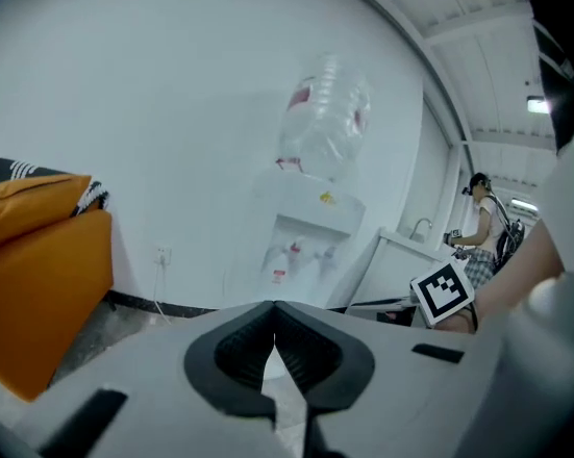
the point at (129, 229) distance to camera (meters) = 0.48
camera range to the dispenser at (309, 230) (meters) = 0.37
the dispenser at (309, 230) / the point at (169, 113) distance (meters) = 0.66
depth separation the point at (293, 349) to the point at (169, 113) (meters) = 0.33
